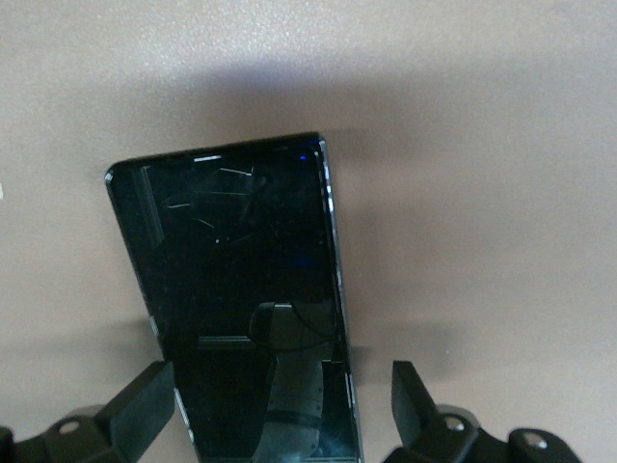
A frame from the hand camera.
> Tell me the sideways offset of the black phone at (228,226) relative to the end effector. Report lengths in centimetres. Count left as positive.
1.7
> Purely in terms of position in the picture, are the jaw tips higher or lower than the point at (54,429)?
higher
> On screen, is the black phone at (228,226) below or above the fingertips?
above
